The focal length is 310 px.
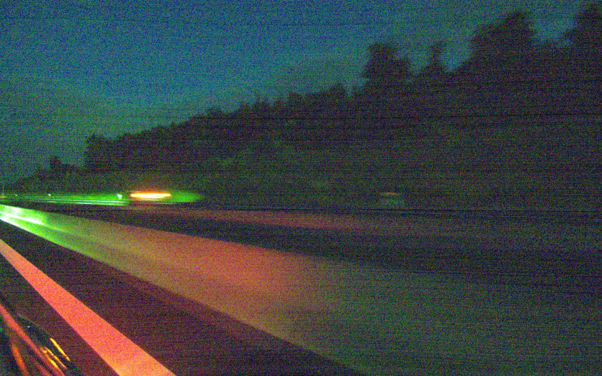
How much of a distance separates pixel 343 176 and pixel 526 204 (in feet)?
54.0

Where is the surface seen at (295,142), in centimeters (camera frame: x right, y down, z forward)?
(-12, -956, 6924)

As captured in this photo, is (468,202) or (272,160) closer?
(468,202)

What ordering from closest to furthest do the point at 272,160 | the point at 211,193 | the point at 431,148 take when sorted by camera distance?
1. the point at 431,148
2. the point at 211,193
3. the point at 272,160

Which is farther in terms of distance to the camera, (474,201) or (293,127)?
(293,127)

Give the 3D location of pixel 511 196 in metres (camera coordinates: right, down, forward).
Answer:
(13.68, 0.60, 19.91)

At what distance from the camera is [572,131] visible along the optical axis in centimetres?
2362

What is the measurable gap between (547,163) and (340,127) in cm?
4416

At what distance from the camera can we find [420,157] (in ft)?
95.6

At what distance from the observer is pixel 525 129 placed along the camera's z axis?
26605 millimetres

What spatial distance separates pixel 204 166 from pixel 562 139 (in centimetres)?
4846

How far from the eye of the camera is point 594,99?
4000 centimetres

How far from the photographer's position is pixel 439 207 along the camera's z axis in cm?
1981

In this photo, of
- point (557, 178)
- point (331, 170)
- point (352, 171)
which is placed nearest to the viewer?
point (557, 178)

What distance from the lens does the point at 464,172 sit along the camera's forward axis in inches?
965

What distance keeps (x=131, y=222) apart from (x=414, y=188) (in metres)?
21.6

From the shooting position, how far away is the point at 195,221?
7.62 metres

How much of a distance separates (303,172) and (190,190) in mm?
20016

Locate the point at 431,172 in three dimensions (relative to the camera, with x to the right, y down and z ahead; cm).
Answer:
(1144, -121, 2653)

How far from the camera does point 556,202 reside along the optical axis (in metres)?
17.9

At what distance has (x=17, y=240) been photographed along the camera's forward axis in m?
10.1

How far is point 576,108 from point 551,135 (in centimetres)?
2384

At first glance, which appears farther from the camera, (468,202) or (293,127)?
(293,127)
